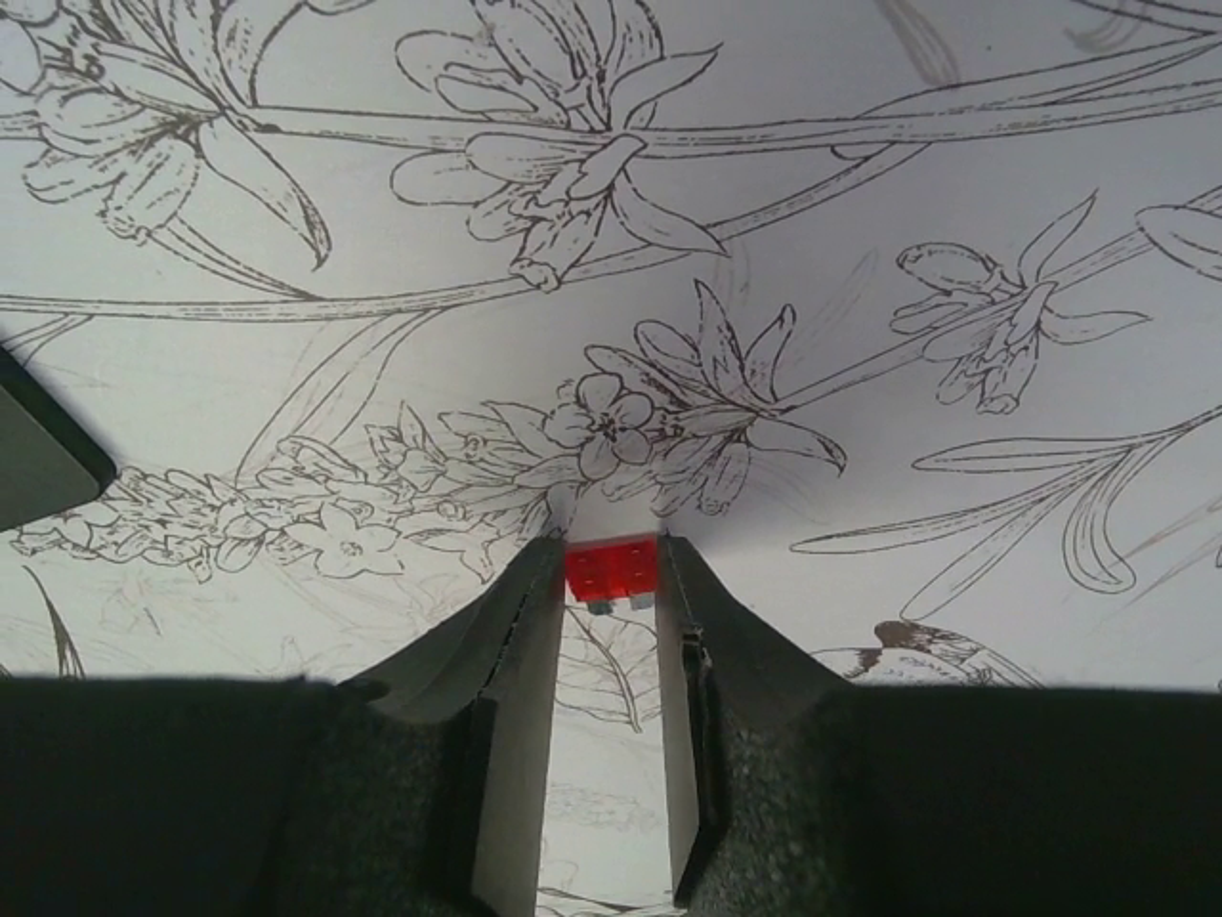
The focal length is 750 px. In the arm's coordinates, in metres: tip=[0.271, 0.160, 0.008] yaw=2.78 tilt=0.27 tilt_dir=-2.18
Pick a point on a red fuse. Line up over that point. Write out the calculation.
Red fuse: at (604, 572)
Going straight down, the gripper lands at: (588, 551)
Gap right in the picture ~ 0.004 m
Gap up in the picture ~ -0.004 m
Picture right, in the arm's axes = (cos(yaw), sin(yaw)) = (cos(2.78), sin(2.78)) = (-0.935, 0.354)
Picture up, in the arm's axes = (-sin(yaw), cos(yaw)) = (-0.354, -0.935)
Move = gap right * picture right + gap up * picture up = 0.004 * (-0.935, 0.354) + (-0.004) * (-0.354, -0.935) = (-0.002, 0.005) m
New position = tip + move = (0.271, 0.160) + (-0.002, 0.005) = (0.269, 0.165) m
Distance to move = sqrt((-0.002)**2 + 0.005**2) = 0.005 m
Lined up before moving (within 0.02 m)? 0.005 < 0.02, so yes
